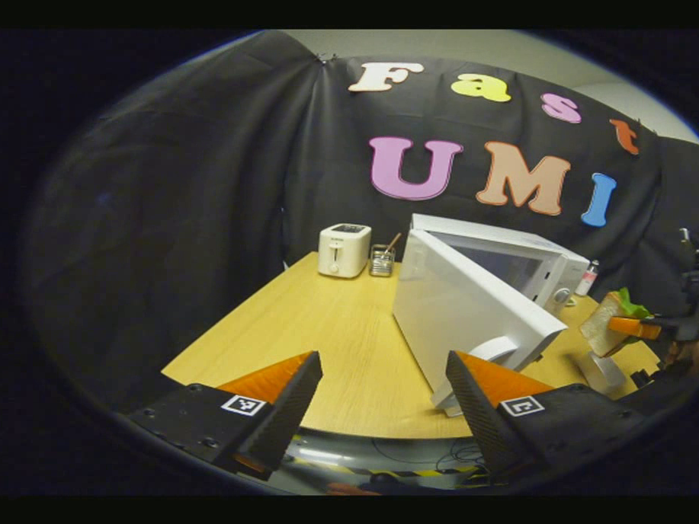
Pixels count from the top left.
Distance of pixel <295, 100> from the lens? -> Depth: 71.7 cm.
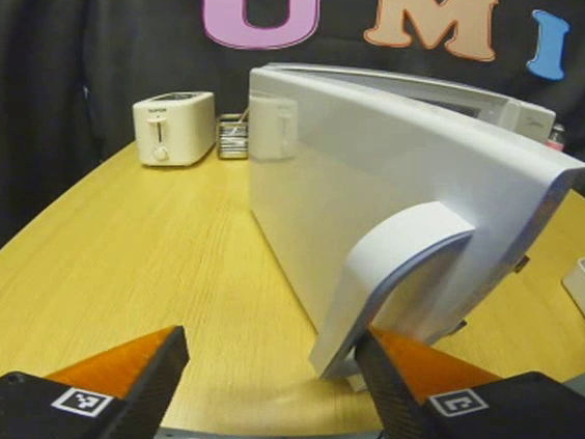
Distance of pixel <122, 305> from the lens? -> Depth: 28.5 cm.
